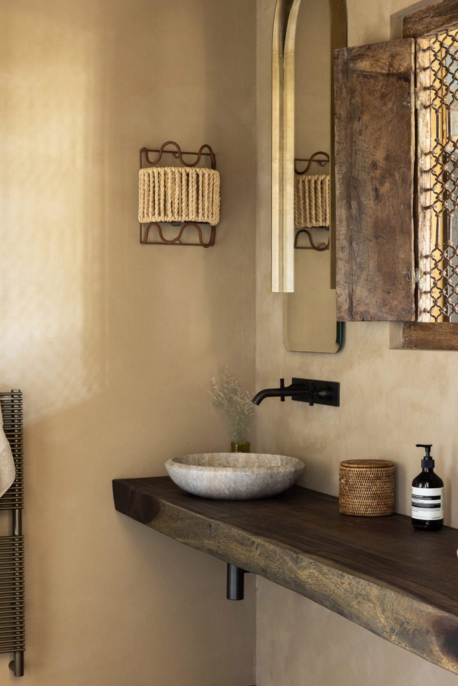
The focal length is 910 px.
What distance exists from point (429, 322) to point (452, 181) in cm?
36

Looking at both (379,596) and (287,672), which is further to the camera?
(287,672)

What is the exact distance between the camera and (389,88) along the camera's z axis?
236 cm

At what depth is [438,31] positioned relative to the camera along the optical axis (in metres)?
2.31

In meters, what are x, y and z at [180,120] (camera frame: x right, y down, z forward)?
(-0.17, -0.78, 3.17)

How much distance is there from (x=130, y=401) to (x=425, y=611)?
5.54 feet

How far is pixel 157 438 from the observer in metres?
3.15

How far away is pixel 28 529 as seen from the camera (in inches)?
117

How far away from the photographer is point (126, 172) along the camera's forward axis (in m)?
3.09

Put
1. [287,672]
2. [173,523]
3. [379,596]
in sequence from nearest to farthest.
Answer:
[379,596] < [173,523] < [287,672]

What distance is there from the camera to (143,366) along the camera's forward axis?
312 centimetres

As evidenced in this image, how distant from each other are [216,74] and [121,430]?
1304 mm

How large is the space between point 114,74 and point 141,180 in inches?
15.2

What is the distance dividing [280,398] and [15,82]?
1370 millimetres

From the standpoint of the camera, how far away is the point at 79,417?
9.94 ft

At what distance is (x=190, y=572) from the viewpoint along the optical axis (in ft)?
10.4

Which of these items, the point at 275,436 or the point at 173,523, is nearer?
the point at 173,523

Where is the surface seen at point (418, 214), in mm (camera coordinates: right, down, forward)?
(494, -337, 2372)

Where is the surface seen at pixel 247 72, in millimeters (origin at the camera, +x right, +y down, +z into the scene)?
(68, -982, 3279)

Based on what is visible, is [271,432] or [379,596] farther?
[271,432]

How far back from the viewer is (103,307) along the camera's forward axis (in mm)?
3061

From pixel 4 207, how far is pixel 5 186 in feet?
0.23

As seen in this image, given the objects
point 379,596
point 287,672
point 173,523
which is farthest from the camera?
point 287,672
